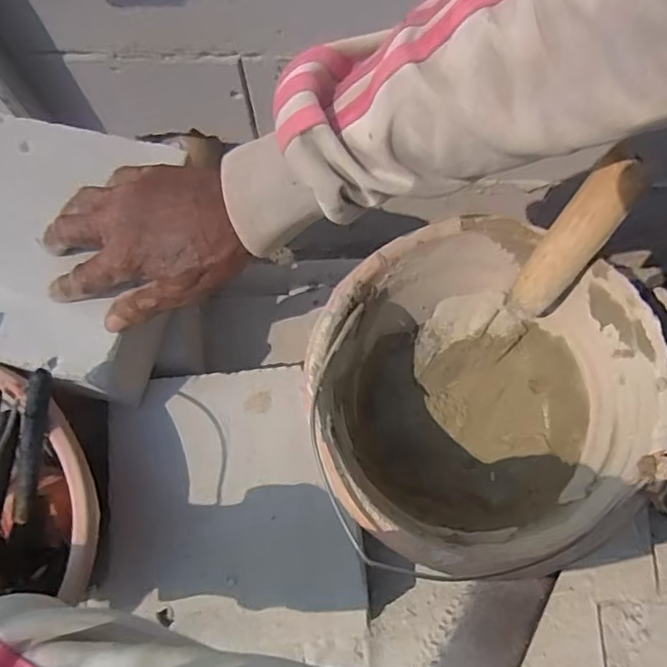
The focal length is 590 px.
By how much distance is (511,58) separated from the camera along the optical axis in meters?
0.288

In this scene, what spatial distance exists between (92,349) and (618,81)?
0.359m

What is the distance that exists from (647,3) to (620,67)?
0.025 m

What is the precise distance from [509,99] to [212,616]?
15.76 inches

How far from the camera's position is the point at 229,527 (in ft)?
1.497

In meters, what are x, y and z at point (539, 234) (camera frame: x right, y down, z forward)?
(0.149, -0.071, 0.434)

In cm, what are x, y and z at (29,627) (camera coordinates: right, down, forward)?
(-14.2, 13.7, 26.2)

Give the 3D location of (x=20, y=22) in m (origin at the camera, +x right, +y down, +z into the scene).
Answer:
(-0.294, -0.290, 0.582)

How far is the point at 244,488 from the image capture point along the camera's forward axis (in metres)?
0.464

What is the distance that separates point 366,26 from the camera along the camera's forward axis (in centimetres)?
58.1

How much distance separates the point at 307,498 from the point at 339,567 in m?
0.059

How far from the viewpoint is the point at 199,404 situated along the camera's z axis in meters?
0.484

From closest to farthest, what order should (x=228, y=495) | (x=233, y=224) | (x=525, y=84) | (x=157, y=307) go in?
(x=525, y=84), (x=233, y=224), (x=157, y=307), (x=228, y=495)

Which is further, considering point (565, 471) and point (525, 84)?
point (565, 471)

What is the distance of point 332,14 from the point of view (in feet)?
1.868

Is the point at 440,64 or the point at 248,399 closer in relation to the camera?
the point at 440,64

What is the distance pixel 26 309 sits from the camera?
0.442 m

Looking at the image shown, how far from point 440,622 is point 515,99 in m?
0.411

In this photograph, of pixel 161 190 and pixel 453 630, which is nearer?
pixel 161 190

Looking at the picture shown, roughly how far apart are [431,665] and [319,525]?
0.540 ft

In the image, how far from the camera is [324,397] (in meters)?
0.398

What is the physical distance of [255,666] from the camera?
0.227m

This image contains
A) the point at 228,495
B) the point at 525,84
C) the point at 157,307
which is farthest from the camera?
the point at 228,495
